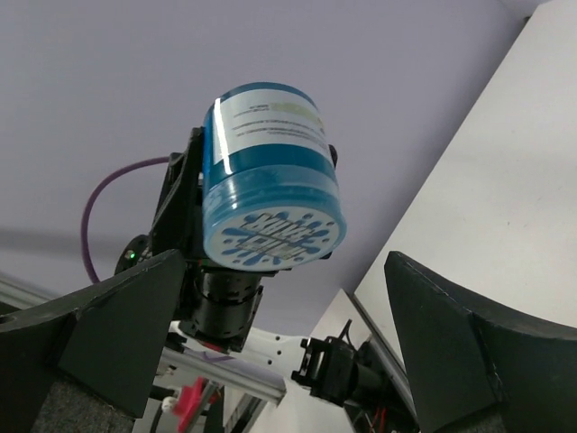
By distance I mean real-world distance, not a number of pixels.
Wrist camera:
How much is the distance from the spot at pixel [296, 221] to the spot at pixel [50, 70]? 72.7 centimeters.
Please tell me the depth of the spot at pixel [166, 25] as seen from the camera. 66.1 centimeters.
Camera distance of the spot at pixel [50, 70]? 64.7 centimeters.
